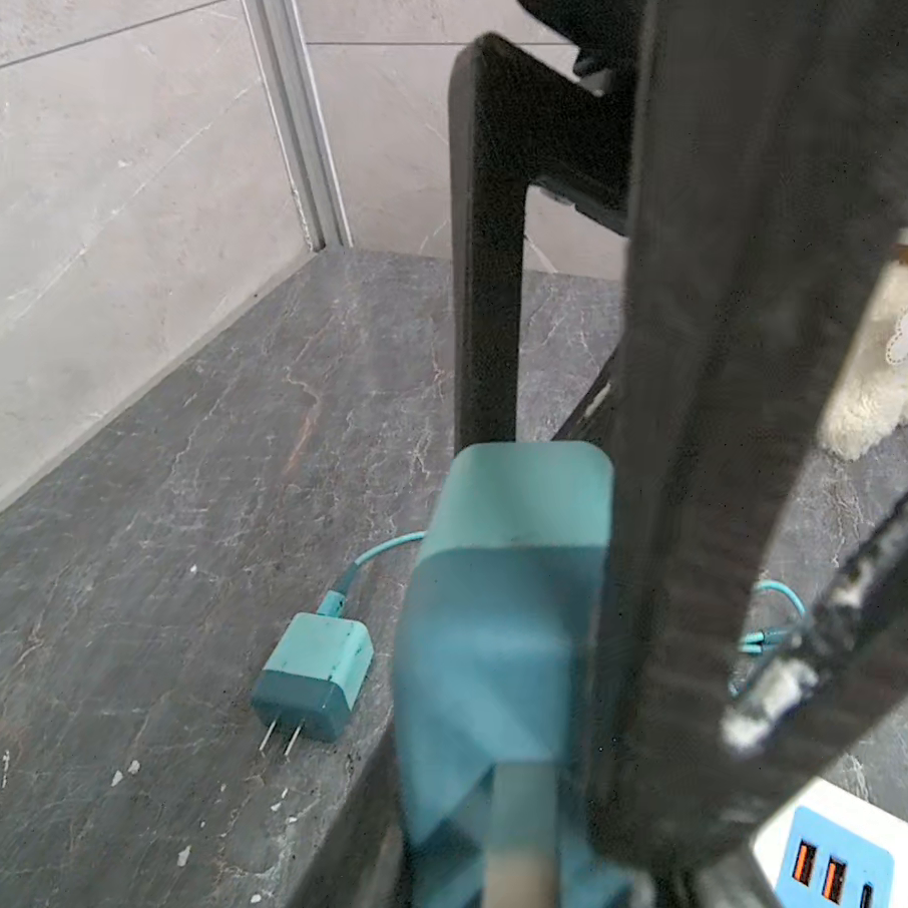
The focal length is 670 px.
[request] Can you confirm whether the plug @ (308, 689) is wider than 60 mm?
[reply] No.
[request] the move from the power strip @ (889, 901) to the plug @ (308, 689) in camera left/right, up/down, forward/back? Roughly is fine.
[reply] Left 225 mm; up 34 mm; forward 76 mm.
[request] So to get the plug to the teal charger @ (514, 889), are we moving it closer to the camera or farther from the camera?
[reply] Closer.
